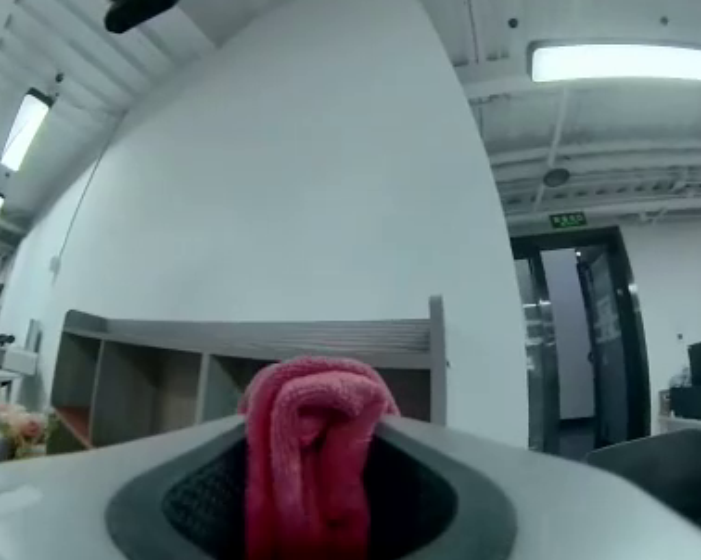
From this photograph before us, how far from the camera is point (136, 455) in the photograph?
0.056m

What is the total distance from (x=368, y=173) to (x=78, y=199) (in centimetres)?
195.6

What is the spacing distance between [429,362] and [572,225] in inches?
118.35

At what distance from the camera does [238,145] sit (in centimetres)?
65.5

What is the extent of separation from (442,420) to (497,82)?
181.3cm

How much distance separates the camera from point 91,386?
559mm

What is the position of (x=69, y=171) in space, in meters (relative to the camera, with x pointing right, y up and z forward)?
(-2.723, 1.079, 1.845)

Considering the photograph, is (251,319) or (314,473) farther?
(251,319)

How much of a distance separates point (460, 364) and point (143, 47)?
2.246m

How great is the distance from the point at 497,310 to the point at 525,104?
1975 mm

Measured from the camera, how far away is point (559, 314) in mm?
2704

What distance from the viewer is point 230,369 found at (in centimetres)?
33.0

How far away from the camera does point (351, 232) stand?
438 millimetres

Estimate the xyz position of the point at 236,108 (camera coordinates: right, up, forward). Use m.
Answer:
(-0.343, 0.538, 0.743)

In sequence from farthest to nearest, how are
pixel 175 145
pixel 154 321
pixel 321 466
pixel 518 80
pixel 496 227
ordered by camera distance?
pixel 518 80 → pixel 175 145 → pixel 154 321 → pixel 496 227 → pixel 321 466

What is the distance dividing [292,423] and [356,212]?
398 millimetres

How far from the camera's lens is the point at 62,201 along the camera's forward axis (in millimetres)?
1544

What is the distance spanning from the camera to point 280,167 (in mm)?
554

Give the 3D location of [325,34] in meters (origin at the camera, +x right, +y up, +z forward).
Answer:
(-0.057, 0.788, 0.725)

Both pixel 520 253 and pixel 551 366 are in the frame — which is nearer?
pixel 551 366

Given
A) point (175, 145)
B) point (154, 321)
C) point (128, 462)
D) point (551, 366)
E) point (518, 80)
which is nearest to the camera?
point (128, 462)

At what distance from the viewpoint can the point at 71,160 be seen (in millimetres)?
1797

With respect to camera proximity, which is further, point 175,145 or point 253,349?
point 175,145
